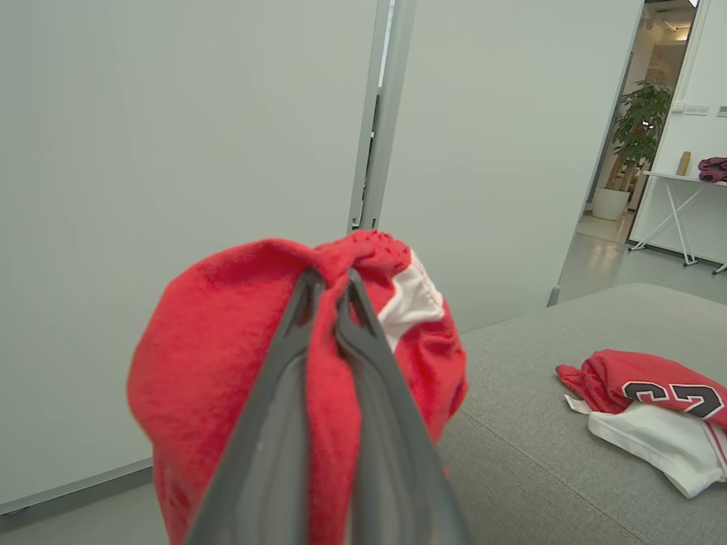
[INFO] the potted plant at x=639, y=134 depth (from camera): 171 inches.
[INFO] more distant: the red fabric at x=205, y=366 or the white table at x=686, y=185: The white table.
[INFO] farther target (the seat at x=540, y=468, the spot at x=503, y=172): The spot at x=503, y=172.
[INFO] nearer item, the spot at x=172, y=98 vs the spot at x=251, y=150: The spot at x=172, y=98.
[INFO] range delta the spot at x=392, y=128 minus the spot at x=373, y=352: 27 inches.
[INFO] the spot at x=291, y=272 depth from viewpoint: 4 inches.
